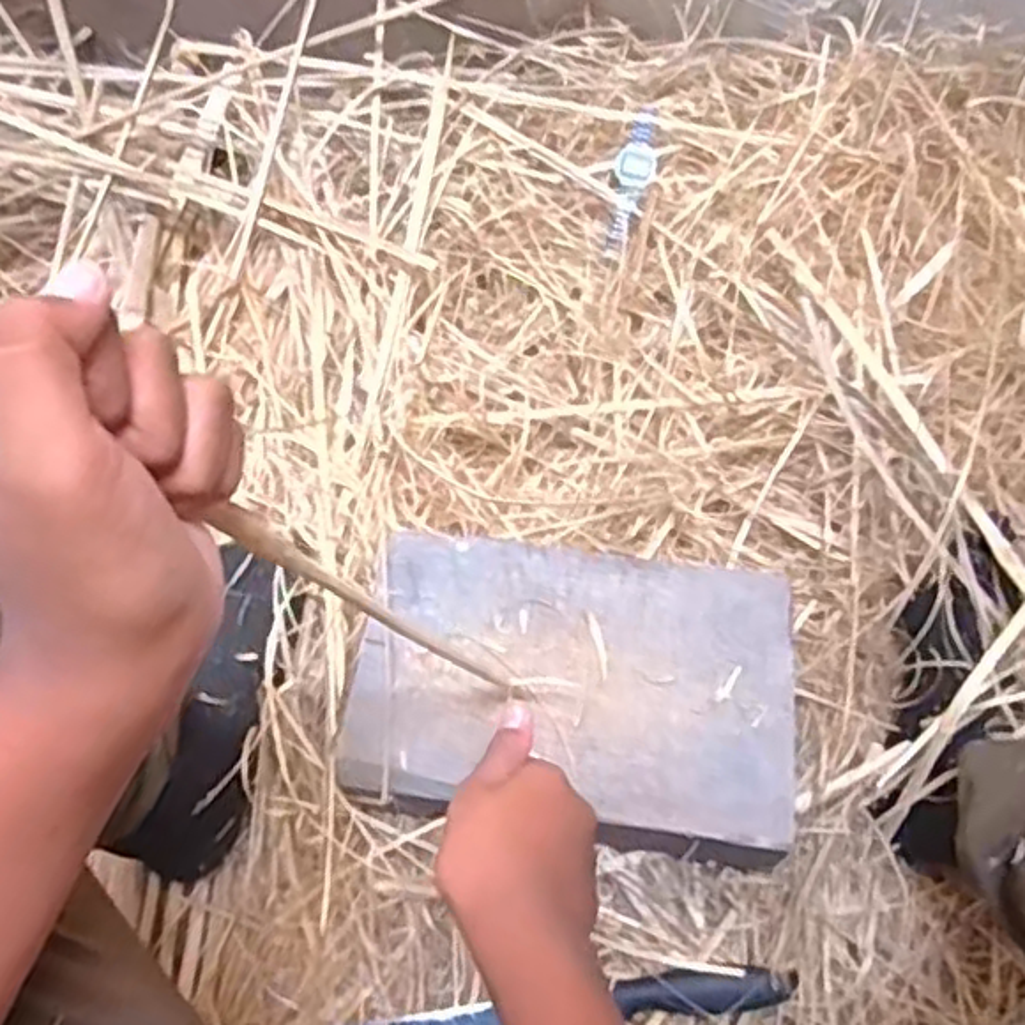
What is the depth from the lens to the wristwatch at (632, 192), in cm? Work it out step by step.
Edges: (655, 121), (604, 250)
True size parallel to the image plane ≈ 11.8 cm
Size in the image = √((655 − 604)² + (250 − 121)²) = 139 px
Focal length ≈ 1010 px
Distance from the camera = focal length × true size / size in the image = 1010 × 11.8 / 139 = 85.7 cm
